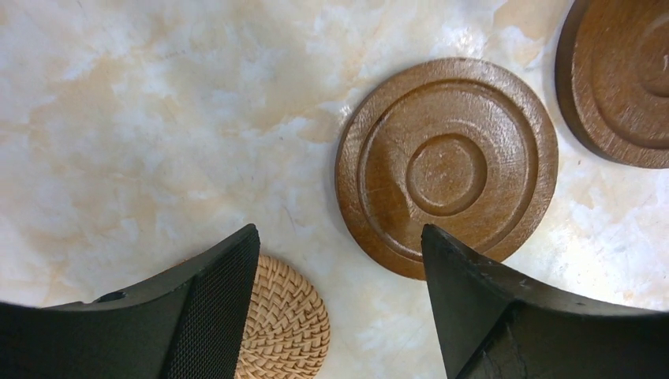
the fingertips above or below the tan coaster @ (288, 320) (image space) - Above.
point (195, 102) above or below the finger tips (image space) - Above.
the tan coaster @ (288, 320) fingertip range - 6.5 cm.
